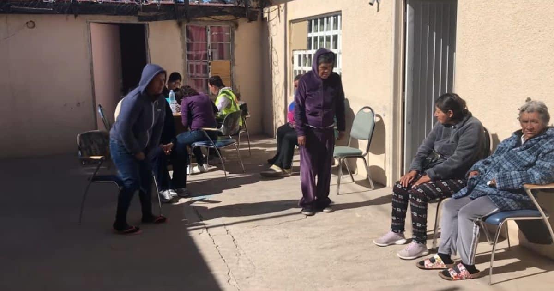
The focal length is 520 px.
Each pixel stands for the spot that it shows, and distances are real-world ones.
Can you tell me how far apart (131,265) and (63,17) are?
6.23 meters

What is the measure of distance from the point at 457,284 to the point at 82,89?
7.56m

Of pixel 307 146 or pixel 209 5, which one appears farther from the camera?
pixel 209 5

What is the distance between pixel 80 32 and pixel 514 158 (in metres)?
7.68

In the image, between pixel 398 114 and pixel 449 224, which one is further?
pixel 398 114

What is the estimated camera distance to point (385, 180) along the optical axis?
20.7 ft

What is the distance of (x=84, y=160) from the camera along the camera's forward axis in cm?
541

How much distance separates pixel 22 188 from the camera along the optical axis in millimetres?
6656

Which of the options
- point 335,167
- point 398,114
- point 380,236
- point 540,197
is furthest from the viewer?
point 335,167

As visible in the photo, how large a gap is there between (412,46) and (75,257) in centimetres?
407

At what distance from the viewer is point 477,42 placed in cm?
459

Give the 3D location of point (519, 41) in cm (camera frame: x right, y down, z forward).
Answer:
(194, -83, 414)

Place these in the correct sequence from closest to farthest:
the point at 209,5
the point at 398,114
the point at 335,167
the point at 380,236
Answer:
the point at 380,236 < the point at 398,114 < the point at 335,167 < the point at 209,5

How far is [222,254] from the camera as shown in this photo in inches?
171

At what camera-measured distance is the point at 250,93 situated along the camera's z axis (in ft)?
34.5

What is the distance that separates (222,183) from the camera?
676 cm

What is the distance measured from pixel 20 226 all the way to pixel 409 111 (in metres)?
4.32

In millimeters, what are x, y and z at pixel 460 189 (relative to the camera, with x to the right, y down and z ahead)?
(1440, 345, 4051)

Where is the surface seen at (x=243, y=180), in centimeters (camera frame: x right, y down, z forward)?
(-44, 47, 687)

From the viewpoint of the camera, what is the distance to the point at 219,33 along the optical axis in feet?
33.5

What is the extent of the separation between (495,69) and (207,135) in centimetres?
364

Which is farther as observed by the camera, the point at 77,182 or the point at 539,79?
the point at 77,182

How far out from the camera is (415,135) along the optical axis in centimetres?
608
